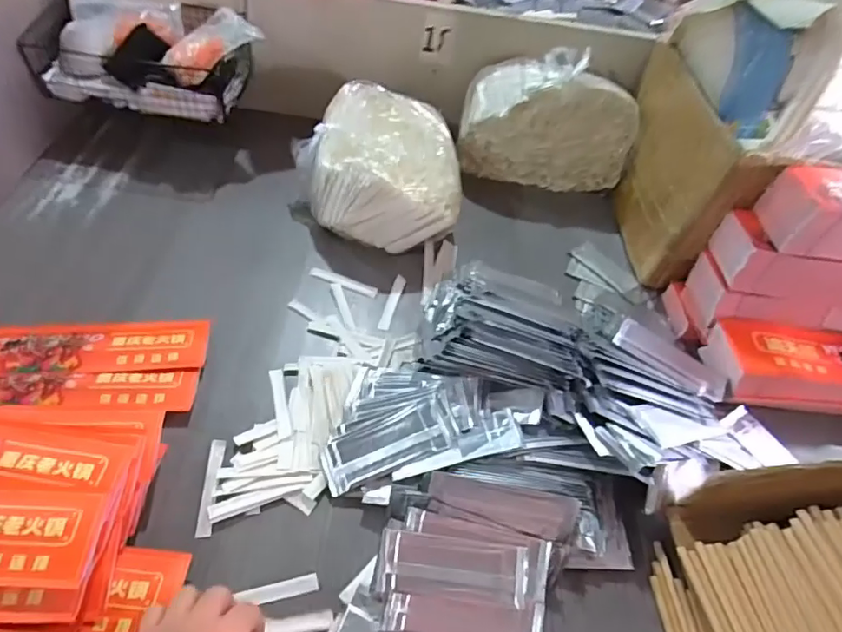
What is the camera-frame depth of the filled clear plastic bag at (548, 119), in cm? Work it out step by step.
Opposite edges: (459, 121), (638, 121)
True size across the view ≈ 27.5 cm
Size in pixels = 638 − 459 = 179 px
Focal length ≈ 530 px
Depth = focal length × true size ÷ size in pixels = 530 × 27.5 ÷ 179 = 81.4 cm
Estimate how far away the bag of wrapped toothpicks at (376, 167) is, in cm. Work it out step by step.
Opposite edges: (376, 83), (376, 248)
True size across the view ≈ 23.1 cm
Size in pixels = 248 − 83 = 165 px
Depth = focal length × true size ÷ size in pixels = 530 × 23.1 ÷ 165 = 74.2 cm
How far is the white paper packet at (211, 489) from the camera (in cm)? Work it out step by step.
Opposite edges: (218, 439), (202, 538)
True size across the view ≈ 9.4 cm
Size in pixels = √((218 − 202)² + (538 − 439)²) = 100 px
Depth = focal length × true size ÷ size in pixels = 530 × 9.4 ÷ 100 = 49.8 cm
